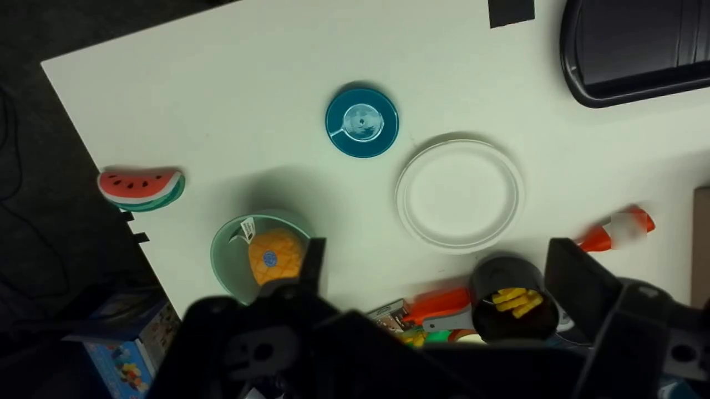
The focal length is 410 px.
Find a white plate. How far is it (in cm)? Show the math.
Pixel: (459, 184)
Edges: (409, 163), (510, 228)
Size in pixels = sqrt((510 - 409)**2 + (228 - 163)**2) = 120 px
True size ~ 17.3 cm
Depth = focal length * true size / size in pixels = 410 * 17.3 / 120 = 59.1 cm
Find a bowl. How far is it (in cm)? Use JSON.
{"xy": [230, 266], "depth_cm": 60.0}
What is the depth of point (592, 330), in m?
0.132
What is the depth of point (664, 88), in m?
0.462
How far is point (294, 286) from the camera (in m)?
0.118
